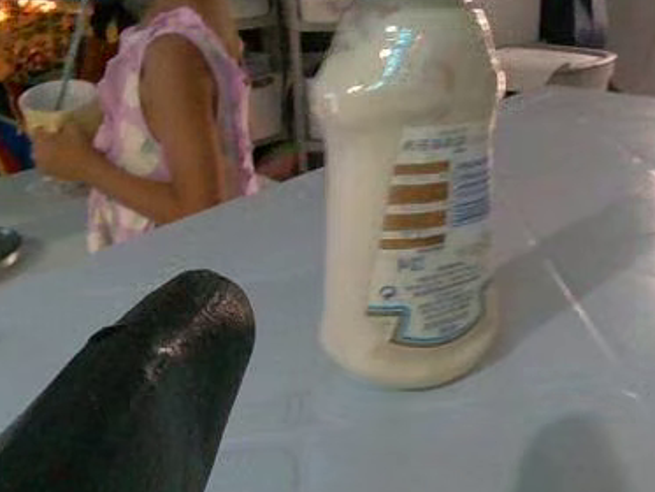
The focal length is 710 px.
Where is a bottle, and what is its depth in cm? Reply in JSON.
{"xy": [406, 151], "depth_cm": 19.2}
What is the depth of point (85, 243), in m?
1.022
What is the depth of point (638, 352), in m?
0.258
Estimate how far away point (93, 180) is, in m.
0.813
